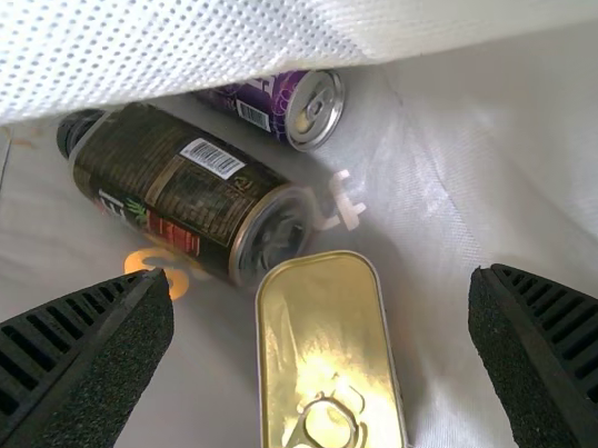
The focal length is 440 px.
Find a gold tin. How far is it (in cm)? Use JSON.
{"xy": [329, 362], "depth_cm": 18.1}
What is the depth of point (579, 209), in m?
0.239
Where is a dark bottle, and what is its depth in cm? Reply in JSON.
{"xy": [178, 183], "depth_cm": 21.8}
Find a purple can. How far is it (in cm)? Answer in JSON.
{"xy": [297, 101], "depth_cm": 25.7}
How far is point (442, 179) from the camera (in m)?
0.263
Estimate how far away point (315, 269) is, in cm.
19.9
